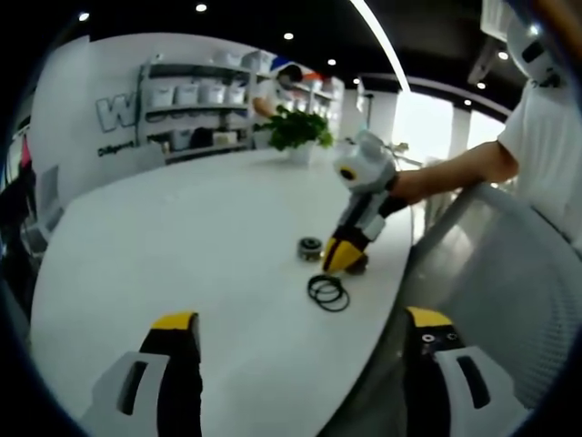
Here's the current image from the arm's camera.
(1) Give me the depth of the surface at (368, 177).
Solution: 23.6 cm
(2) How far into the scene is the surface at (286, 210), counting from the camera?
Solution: 44.6 cm
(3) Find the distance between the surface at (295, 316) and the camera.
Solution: 19.9 cm
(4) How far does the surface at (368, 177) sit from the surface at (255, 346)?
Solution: 23.9 cm
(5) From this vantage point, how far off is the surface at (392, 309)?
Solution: 22.0 cm
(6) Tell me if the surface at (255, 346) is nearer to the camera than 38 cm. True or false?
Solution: true
